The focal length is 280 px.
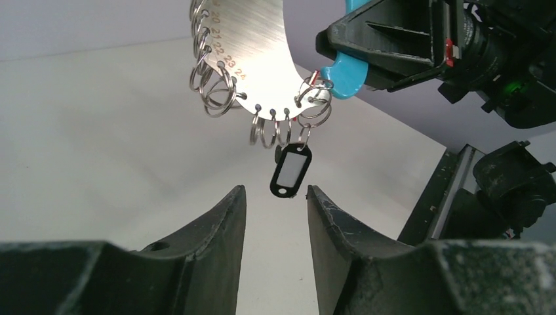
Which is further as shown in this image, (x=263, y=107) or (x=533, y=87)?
(x=533, y=87)

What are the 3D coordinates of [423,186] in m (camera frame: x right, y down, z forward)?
(0.265, 0.048, 0.519)

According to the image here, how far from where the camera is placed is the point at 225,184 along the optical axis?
40.7 cm

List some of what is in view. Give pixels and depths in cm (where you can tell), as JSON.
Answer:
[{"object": "split ring", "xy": [313, 108]}, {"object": "black key tag", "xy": [289, 170], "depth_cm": 19.5}]

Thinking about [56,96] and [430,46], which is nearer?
[430,46]

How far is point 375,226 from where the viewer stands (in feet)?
1.36

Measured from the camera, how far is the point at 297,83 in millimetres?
161

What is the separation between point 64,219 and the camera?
1.018ft

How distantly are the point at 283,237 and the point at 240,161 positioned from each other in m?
0.15

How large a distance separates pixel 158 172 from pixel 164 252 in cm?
35.6

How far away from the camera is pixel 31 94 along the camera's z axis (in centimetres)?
45.0

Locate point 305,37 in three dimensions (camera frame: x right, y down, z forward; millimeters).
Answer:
(74, -356, 817)

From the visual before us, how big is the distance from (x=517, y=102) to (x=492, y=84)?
0.03 m

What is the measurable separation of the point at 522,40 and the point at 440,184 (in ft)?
1.14

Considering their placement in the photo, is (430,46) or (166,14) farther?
(166,14)

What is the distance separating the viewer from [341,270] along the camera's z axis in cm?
6.9

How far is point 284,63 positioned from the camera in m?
0.16

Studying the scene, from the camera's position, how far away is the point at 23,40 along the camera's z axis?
504 mm
